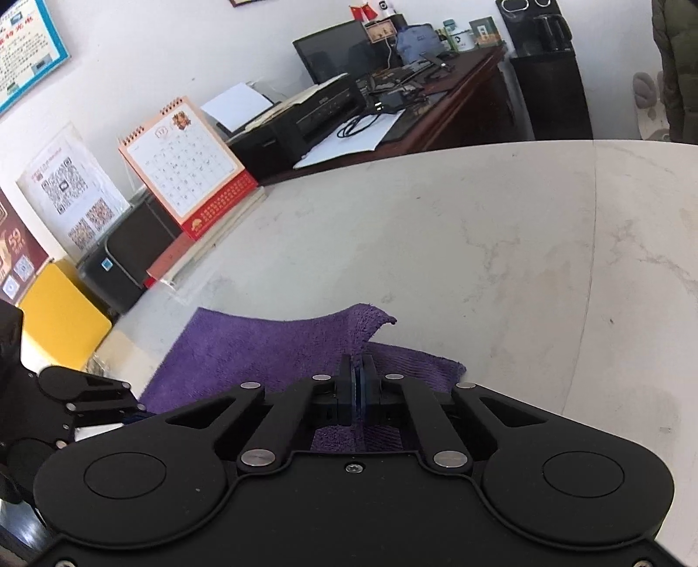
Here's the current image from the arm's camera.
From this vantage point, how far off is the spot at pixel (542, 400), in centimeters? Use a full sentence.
The spot at pixel (542, 400) is at a depth of 13.5 cm.

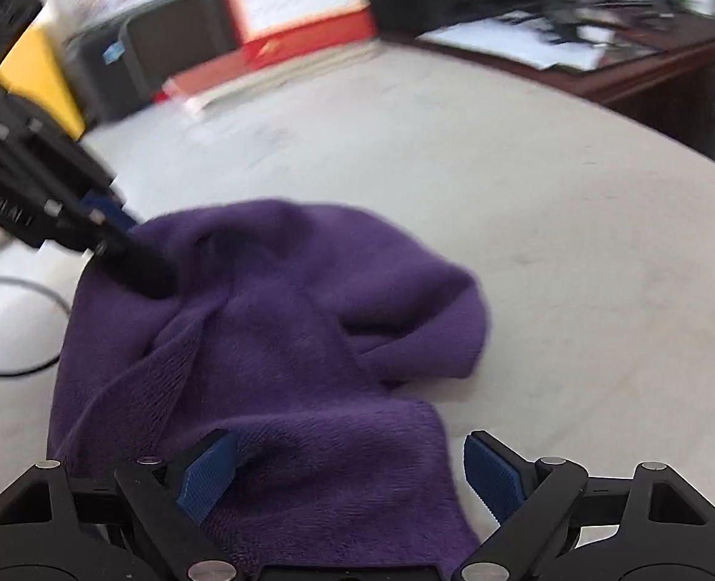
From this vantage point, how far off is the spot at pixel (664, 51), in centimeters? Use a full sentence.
The spot at pixel (664, 51) is at a depth of 63.7 cm.

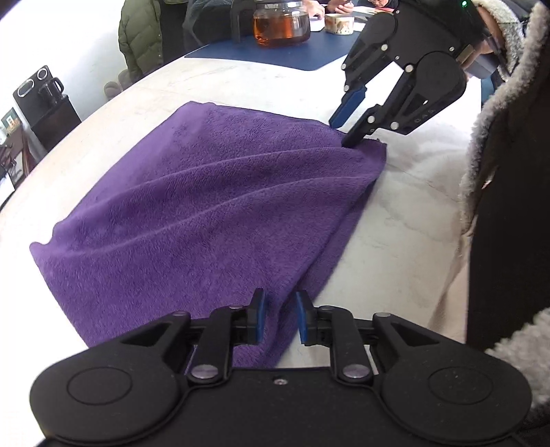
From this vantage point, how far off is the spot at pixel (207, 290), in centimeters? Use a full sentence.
The spot at pixel (207, 290) is at a depth of 17.3 cm.

